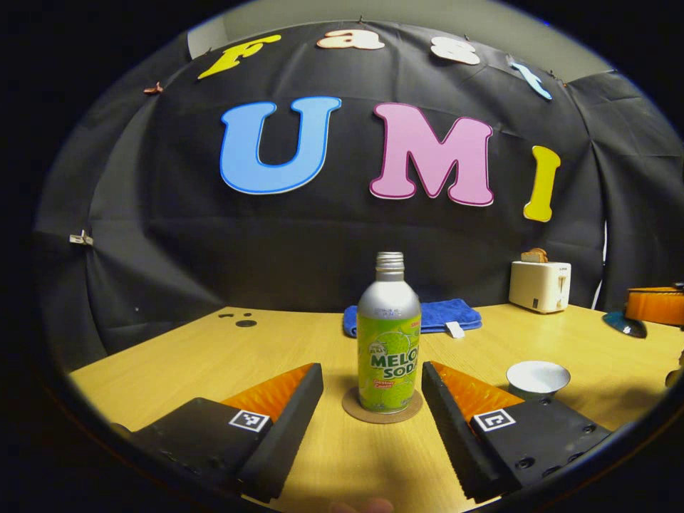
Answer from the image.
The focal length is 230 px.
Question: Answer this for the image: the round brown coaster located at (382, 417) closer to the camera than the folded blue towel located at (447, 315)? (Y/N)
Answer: Y.

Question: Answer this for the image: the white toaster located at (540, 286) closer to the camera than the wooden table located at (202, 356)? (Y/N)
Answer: N.

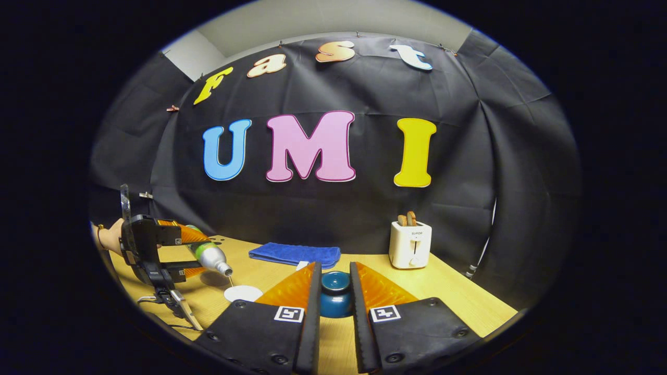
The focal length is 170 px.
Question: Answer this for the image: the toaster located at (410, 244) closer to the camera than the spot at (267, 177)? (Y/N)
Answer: Y.

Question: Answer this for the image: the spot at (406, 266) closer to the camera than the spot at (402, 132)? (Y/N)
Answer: Y.

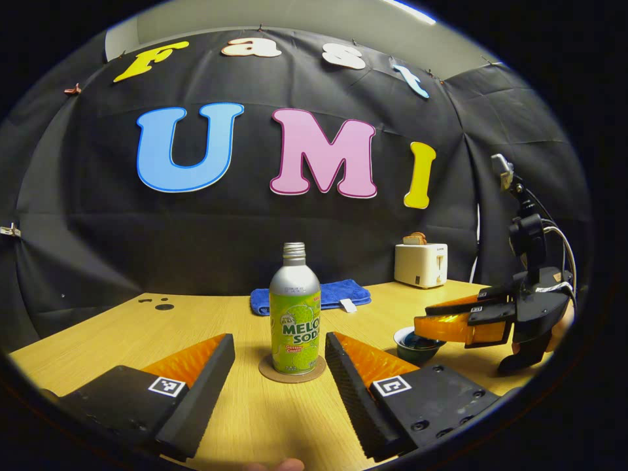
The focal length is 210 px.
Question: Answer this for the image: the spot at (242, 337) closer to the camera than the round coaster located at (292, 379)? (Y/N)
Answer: N.

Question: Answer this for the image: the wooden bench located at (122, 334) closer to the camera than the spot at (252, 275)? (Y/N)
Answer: Y.

